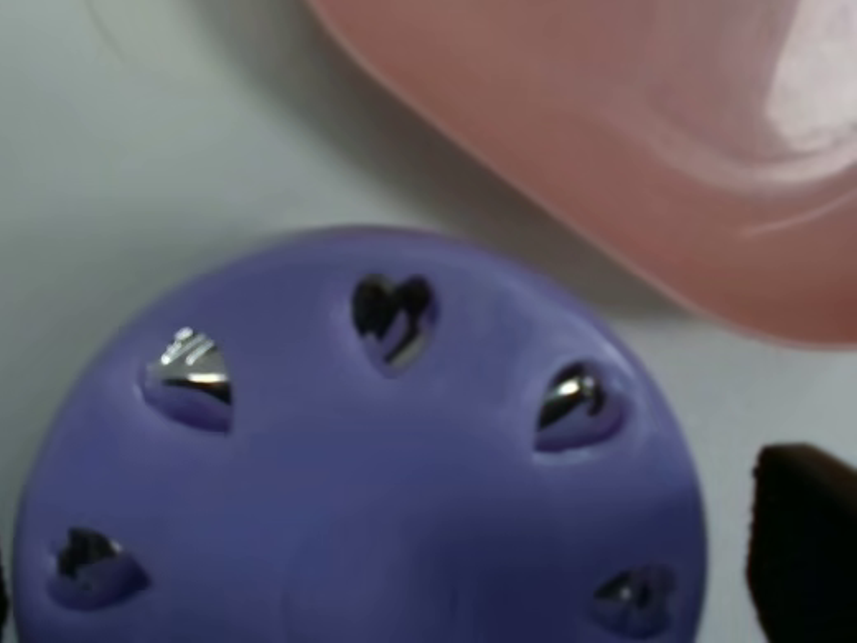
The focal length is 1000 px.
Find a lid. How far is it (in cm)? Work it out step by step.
Position in the image: (363, 551)
Edges: (46, 435), (681, 435)
Size in pixels = 681 − 46 = 635 px
Physical size ≈ 6.4 cm
Distance = focal length × physical size ÷ size in pixels = 1000 × 6.4 ÷ 635 = 10.1 cm
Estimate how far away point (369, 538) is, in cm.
10.1
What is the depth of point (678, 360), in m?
0.155
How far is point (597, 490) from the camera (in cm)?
10.2
